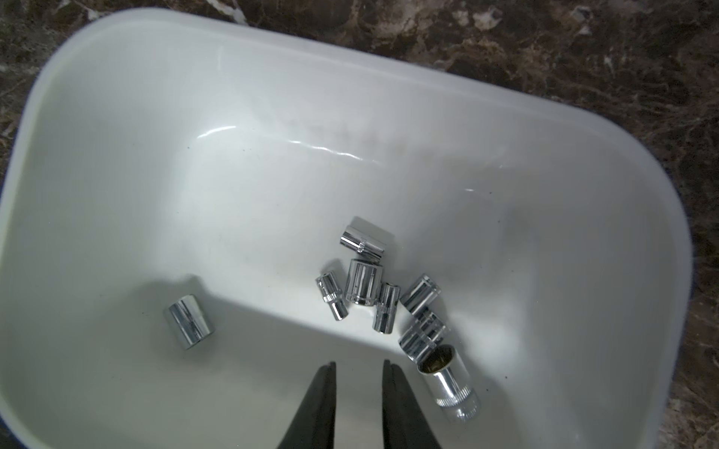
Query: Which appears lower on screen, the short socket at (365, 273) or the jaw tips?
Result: The jaw tips
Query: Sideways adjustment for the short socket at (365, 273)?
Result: Right by 0.5 cm
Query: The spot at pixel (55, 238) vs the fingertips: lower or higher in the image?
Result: Higher
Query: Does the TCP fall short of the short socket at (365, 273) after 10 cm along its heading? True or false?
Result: False
